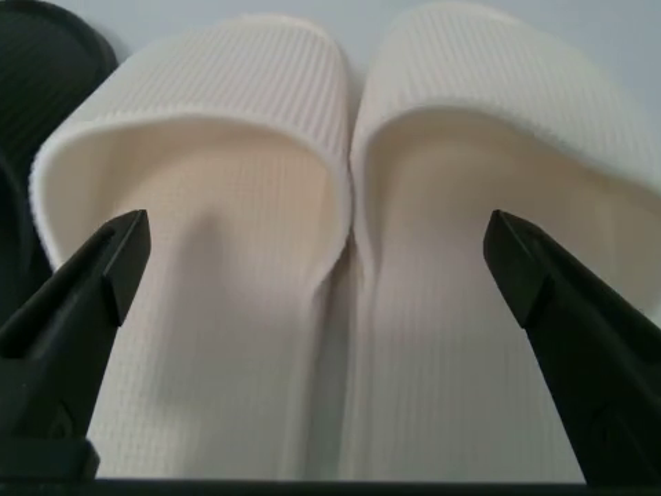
Input: Work out how far the spot at pixel x=33, y=256 is from the camera's viewpoint.
Output: 16.2 cm
Input: How far apart are the spot at pixel x=33, y=256 and the spot at pixel x=0, y=95 in real space, point to point?
Output: 6.5 cm
Input: What is the Euclidean distance between the spot at pixel x=574, y=356 and the spot at pixel x=3, y=116?
Output: 19.7 cm
Input: From where the camera is, is the spot at pixel x=25, y=160 the more distant one compared to the spot at pixel x=596, y=422? Return a boolean.
Output: true
